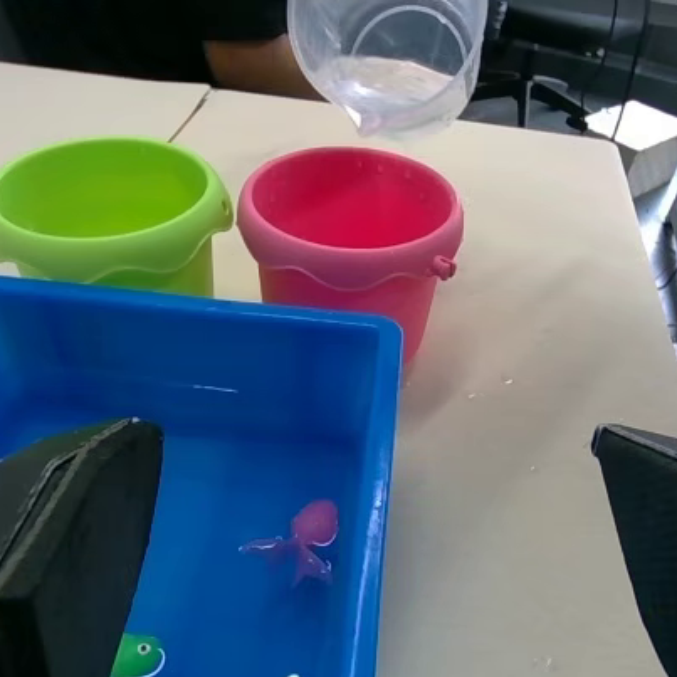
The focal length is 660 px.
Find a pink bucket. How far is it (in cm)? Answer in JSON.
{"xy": [350, 227], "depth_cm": 37.9}
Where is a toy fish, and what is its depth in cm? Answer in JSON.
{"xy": [316, 524], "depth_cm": 27.3}
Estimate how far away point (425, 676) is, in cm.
24.7
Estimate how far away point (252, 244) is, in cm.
31.4
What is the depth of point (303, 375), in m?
0.298
